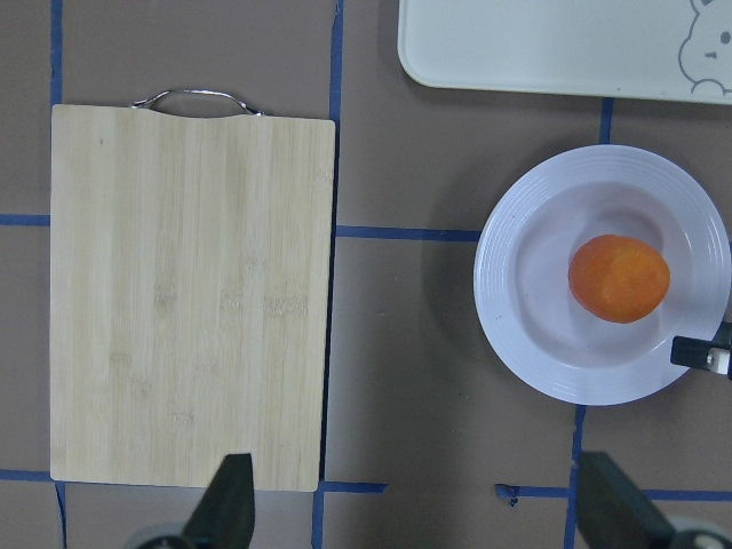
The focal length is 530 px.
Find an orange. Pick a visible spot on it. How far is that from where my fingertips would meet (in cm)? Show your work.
Where the fingertips would meet: pixel (410, 466), depth ≈ 16.0 cm
Orange: pixel (619, 275), depth ≈ 41.0 cm
Ahead = object depth − fingertip depth = 41.0 − 16.0 = 25.0 cm
Right of the fingertips ≈ 18.1 cm
Down from the fingertips ≈ -5.9 cm
Distance = √(ahead² + right² + down²) = √(25.0² + 18.1² + (-5.9)²) = 31.4 cm
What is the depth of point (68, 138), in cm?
44.6
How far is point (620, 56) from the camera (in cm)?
46.2
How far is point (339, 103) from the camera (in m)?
0.463
